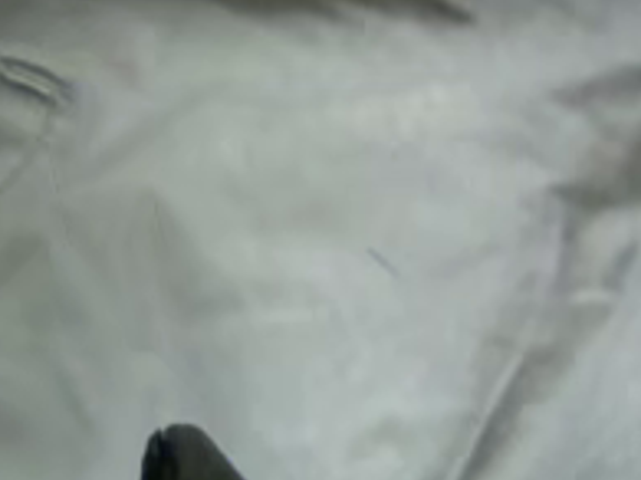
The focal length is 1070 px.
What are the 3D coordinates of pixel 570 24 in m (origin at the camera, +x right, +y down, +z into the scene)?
(0.057, -0.051, 0.266)

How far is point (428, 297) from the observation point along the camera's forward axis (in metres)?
0.28

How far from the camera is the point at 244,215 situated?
0.23 metres

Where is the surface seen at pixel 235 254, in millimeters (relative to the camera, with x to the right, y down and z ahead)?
(-19, 3, 235)

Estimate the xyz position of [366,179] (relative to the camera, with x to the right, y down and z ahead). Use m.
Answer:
(0.009, -0.014, 0.249)

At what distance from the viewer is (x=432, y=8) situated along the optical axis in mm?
240

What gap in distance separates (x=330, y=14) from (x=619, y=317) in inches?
5.59

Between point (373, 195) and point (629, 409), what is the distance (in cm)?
13.2

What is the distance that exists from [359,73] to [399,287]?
5.8 centimetres

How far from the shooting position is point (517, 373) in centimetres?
30.8

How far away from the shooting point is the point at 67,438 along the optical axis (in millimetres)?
229

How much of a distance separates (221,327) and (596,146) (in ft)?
0.36

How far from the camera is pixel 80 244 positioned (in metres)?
0.21

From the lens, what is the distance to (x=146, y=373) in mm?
234

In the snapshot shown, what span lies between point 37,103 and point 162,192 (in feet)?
0.12

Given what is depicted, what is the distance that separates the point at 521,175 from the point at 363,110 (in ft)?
0.18

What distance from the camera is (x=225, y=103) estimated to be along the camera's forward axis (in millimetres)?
218

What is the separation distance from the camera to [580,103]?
280 mm
